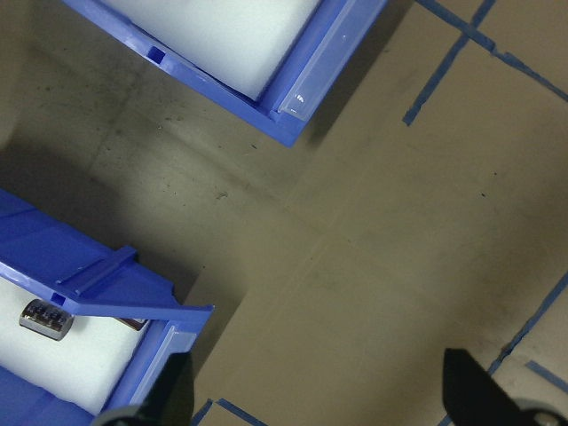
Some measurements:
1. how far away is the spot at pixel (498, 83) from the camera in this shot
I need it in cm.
40cm
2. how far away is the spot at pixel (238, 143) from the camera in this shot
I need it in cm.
42cm
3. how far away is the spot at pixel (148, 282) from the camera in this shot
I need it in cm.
42cm
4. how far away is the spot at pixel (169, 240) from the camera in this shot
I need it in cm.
45cm
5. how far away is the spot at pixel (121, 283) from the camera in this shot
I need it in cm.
39cm
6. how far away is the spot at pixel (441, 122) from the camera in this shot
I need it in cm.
41cm
